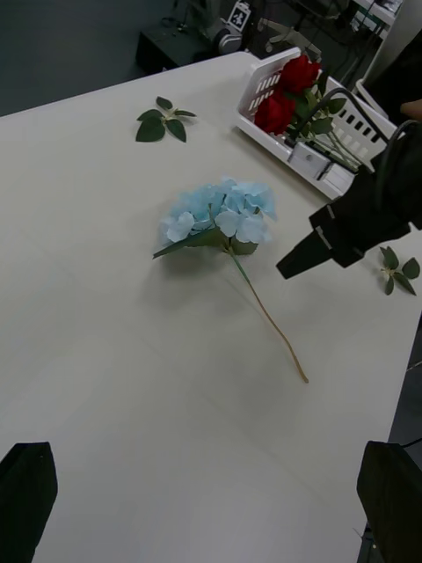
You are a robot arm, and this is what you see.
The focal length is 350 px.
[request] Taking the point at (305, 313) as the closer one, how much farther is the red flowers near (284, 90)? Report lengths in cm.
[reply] 21 centimetres
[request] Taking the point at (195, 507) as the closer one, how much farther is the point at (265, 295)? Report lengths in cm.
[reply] 18 centimetres
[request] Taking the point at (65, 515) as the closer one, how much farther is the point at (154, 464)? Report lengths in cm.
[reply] 5 centimetres
